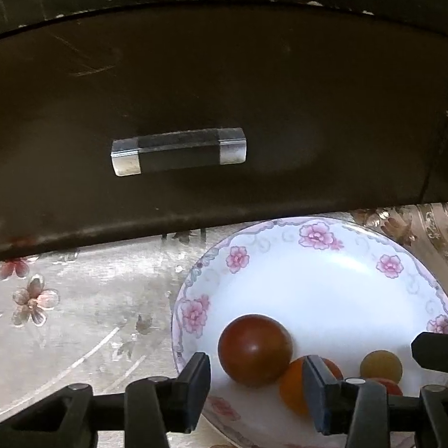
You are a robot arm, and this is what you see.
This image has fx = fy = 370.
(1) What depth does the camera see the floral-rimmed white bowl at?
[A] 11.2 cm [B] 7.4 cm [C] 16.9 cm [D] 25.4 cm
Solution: D
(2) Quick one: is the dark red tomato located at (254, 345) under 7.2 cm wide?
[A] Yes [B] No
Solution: A
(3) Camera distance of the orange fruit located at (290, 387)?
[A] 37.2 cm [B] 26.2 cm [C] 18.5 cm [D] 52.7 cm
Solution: C
